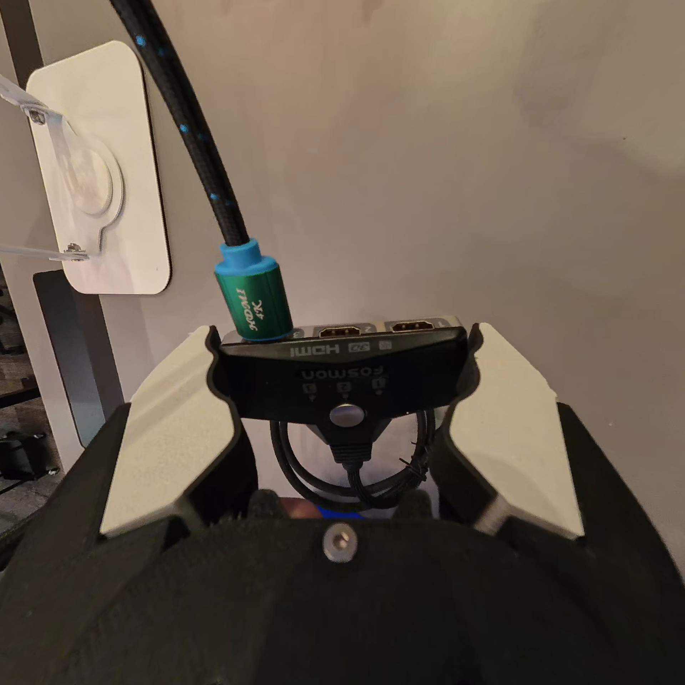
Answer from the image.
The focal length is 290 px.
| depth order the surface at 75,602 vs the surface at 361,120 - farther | the surface at 361,120 |
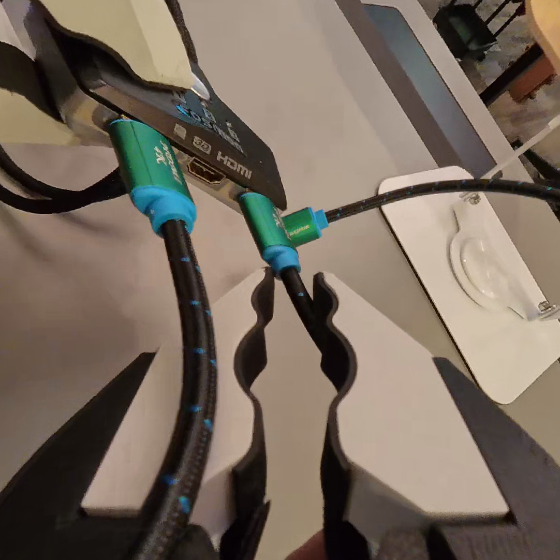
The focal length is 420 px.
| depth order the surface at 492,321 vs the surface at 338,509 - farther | the surface at 492,321 |
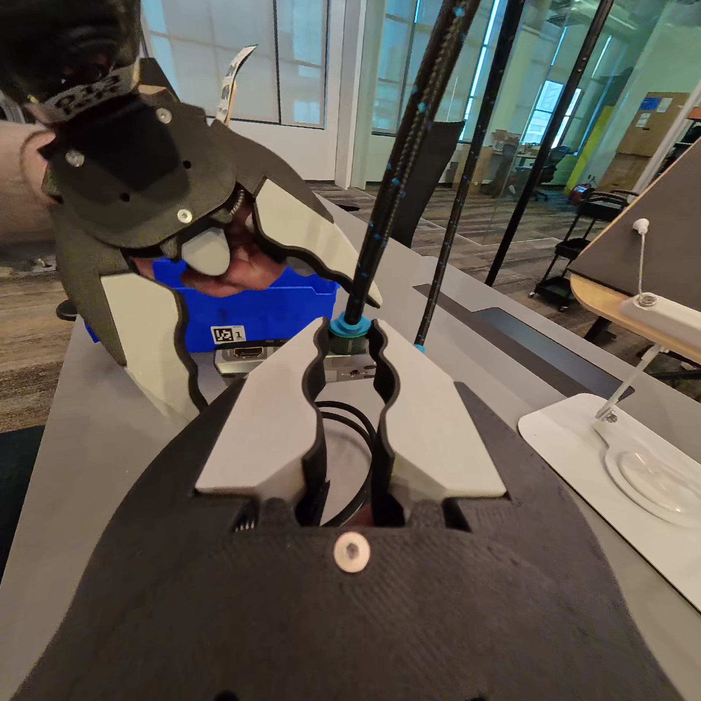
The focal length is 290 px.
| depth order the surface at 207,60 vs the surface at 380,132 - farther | the surface at 380,132 |
